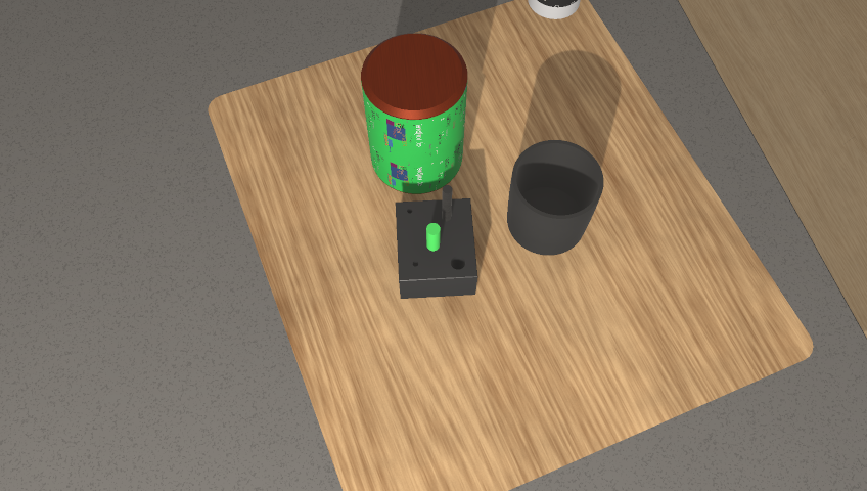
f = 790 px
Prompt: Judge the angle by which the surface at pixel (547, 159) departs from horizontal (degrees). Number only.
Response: 89

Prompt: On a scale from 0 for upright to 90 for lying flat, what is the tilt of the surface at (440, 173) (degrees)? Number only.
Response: 0

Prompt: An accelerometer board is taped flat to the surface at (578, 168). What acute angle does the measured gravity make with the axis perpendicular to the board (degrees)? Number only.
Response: 89

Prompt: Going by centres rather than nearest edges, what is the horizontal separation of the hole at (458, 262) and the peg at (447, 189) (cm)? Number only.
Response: 3.8

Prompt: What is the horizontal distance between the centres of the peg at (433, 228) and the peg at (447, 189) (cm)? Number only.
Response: 2.5

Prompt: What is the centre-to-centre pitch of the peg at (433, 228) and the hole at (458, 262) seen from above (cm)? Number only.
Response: 2.3

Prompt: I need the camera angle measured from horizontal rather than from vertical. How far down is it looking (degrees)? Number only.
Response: 64

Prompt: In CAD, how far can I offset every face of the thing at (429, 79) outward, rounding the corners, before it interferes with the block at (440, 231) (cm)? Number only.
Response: 2.2

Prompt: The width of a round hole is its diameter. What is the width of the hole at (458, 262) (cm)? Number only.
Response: 1.1

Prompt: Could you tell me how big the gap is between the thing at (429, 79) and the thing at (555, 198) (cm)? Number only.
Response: 4.7

